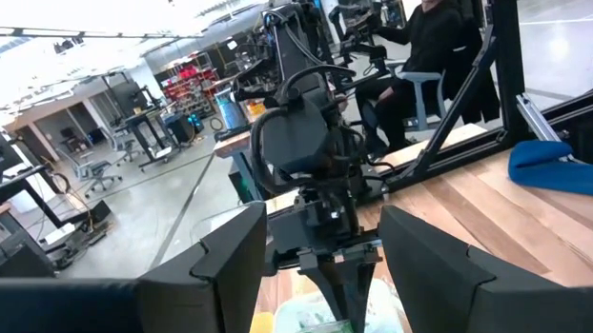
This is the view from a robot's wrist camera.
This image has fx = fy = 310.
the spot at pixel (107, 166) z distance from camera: 5.42 m
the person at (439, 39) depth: 1.89 m
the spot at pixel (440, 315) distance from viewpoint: 0.07 m
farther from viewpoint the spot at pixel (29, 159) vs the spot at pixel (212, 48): the spot at pixel (212, 48)
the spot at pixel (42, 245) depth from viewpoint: 3.40 m
